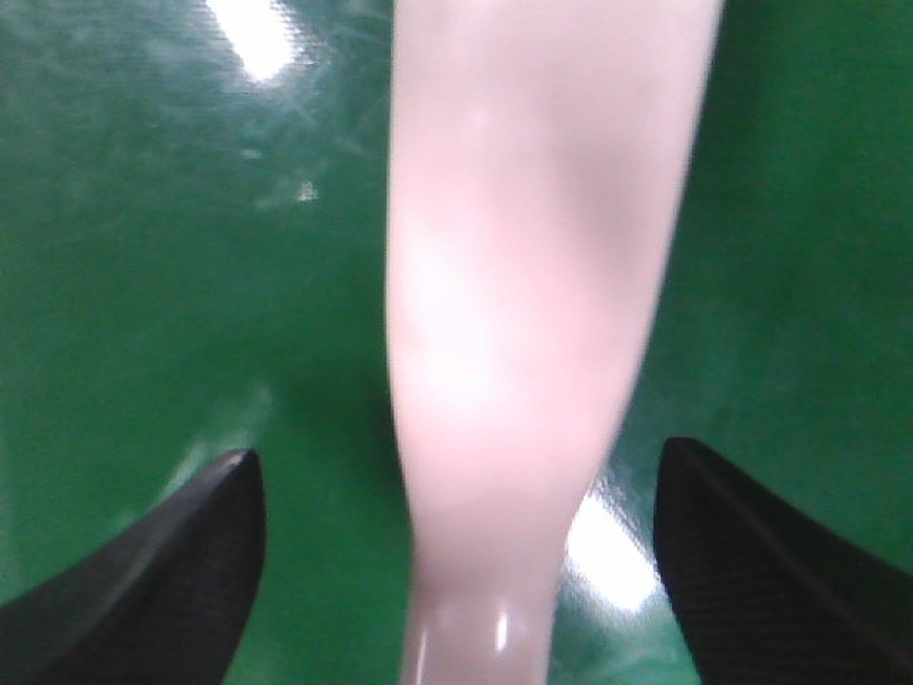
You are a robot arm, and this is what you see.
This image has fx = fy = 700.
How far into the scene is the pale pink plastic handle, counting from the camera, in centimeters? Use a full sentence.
From where the picture was taken, the pale pink plastic handle is about 9.1 cm away.

